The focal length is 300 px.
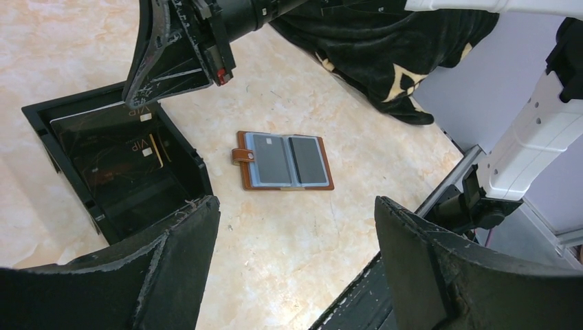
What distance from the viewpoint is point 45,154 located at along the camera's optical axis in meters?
0.348

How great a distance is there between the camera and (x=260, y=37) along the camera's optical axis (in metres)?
0.620

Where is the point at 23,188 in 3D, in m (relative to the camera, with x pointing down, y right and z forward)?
(0.025, -0.302, 0.324)

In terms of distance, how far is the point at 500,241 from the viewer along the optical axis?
624 mm

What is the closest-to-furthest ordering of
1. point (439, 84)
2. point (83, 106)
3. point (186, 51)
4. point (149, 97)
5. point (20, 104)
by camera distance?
point (186, 51)
point (149, 97)
point (83, 106)
point (20, 104)
point (439, 84)

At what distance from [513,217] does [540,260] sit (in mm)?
102

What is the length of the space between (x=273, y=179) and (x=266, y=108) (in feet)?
0.483

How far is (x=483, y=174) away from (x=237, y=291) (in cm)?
39.7

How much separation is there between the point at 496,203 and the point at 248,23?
1.455ft

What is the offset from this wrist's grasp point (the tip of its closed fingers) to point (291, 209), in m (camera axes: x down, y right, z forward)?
(0.048, -0.008, 0.305)

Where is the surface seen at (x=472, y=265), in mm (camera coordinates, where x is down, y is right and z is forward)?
(23, 40, 67)

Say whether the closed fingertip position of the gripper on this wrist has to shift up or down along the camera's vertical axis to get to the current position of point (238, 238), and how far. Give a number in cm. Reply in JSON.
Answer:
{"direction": "down", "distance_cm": 7.9}

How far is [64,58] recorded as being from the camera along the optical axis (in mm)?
417

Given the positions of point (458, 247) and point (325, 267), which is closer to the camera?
point (458, 247)

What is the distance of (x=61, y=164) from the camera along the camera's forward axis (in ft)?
0.918

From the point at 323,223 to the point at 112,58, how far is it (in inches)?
16.24

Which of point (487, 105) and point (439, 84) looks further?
point (439, 84)

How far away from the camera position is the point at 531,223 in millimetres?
710

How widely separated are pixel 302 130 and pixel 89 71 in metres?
0.340

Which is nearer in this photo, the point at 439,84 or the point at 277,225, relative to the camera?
the point at 277,225

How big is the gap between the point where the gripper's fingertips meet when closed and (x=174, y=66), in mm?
188

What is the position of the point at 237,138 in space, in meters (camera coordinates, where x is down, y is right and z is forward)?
(-0.042, -0.094, 0.474)

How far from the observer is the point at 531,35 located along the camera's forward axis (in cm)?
61.5

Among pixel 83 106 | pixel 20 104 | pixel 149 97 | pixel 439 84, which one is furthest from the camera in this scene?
pixel 439 84

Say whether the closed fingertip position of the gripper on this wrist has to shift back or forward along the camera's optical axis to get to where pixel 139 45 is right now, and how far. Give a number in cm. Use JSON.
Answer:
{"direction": "forward", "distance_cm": 9.6}

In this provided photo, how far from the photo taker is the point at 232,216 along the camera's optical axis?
1.343ft

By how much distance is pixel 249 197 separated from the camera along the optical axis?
0.434 meters
